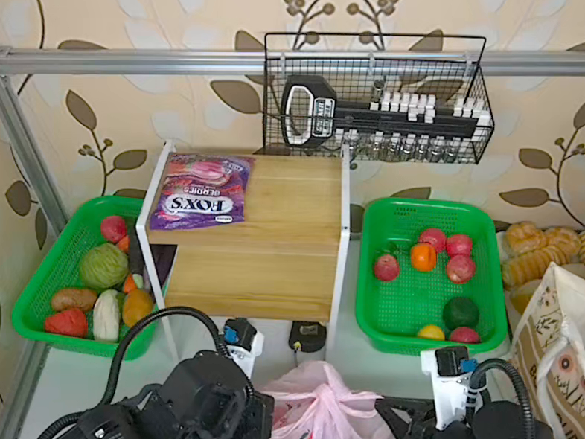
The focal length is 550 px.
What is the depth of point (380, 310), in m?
1.095
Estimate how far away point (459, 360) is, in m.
0.610
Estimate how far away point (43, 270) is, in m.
1.051
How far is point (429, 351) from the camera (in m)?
0.632
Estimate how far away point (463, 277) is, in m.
1.103
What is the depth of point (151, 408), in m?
0.511
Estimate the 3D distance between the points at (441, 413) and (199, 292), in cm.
46.1
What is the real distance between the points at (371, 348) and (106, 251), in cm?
55.0
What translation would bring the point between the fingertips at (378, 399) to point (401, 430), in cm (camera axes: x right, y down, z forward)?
2.4, 3.2, -3.0
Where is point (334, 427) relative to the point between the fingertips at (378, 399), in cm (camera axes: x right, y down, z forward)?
-5.9, 3.0, -2.5
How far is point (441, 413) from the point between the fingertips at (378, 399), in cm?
10.8
